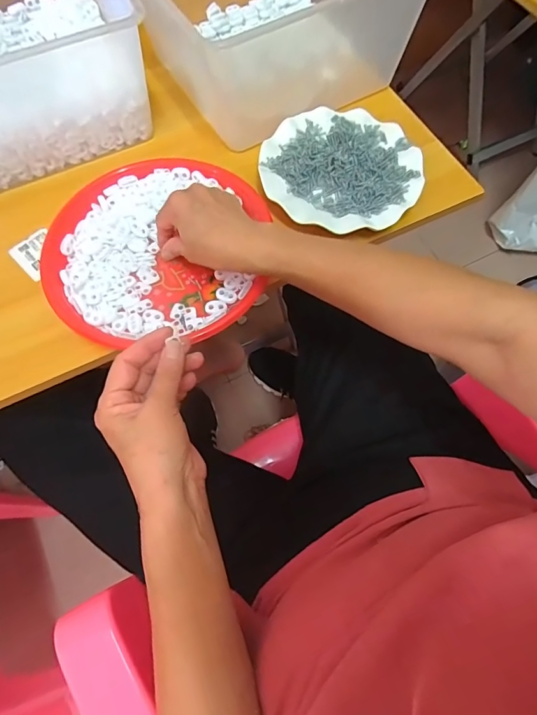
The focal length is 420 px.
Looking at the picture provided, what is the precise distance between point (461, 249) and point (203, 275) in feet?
2.668

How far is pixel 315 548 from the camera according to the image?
33.3 cm

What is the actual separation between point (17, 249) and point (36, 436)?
0.209 metres

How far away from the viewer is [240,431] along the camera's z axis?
2.945 ft

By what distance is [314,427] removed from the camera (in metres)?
0.513

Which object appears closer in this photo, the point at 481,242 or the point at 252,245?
the point at 252,245

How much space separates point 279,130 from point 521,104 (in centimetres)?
95.5

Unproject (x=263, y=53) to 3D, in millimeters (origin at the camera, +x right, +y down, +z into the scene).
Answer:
(-6, -403, 559)

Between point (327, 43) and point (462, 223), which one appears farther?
point (462, 223)

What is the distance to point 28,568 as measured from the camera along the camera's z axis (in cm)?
79.4

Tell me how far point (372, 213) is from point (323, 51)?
0.912ft

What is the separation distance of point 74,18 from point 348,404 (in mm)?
601

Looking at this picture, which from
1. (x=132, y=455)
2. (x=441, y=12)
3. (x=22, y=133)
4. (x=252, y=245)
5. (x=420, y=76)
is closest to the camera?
(x=132, y=455)

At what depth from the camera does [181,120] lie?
0.544 m

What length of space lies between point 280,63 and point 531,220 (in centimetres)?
67.7

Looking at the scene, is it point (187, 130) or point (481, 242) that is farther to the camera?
point (481, 242)

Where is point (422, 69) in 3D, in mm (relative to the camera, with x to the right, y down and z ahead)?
(379, -709, 1041)

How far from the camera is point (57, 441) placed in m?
0.460

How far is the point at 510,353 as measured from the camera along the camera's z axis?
0.920 feet

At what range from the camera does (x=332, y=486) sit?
0.495 m

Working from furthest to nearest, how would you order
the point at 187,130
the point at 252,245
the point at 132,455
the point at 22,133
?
the point at 187,130 → the point at 22,133 → the point at 252,245 → the point at 132,455

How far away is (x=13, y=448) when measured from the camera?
0.443m

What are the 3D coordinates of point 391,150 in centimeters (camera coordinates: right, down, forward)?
(14.5, -24.3, 49.5)
